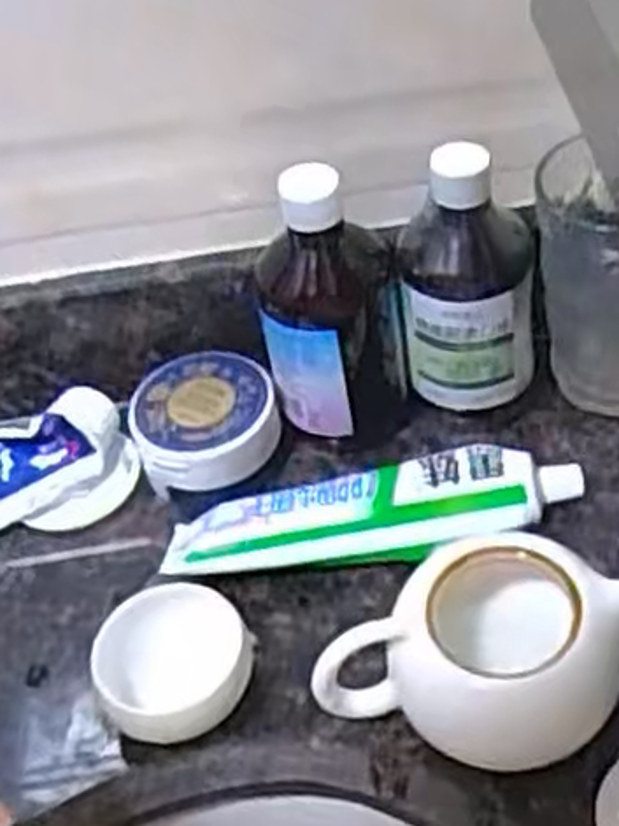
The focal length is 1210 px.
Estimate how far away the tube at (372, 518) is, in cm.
53.8
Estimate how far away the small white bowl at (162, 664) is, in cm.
48.4
